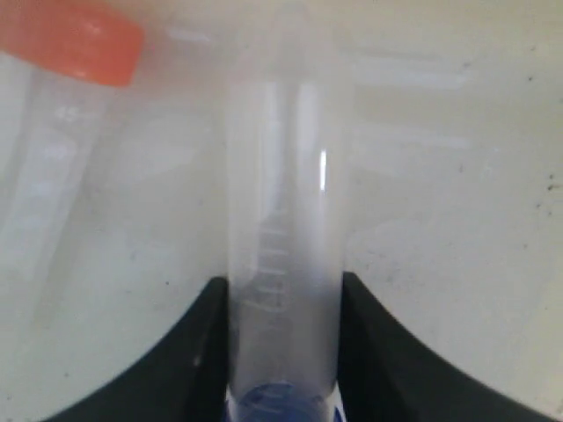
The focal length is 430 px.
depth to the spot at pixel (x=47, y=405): 13.9 cm.
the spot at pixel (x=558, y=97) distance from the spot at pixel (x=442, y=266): 5.4 cm.
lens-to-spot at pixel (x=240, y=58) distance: 10.8 cm.
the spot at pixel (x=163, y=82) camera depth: 10.8 cm.
